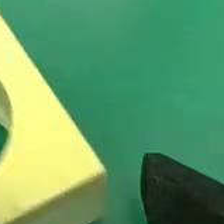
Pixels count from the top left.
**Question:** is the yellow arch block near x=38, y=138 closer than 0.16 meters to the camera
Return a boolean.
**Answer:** True

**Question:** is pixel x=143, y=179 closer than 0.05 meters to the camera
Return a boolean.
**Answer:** False

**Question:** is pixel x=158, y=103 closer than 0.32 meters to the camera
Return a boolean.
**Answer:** True

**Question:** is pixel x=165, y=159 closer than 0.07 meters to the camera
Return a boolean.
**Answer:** False

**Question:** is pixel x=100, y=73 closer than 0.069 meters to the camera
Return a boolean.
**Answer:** False

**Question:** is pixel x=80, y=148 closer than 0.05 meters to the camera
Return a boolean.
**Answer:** False

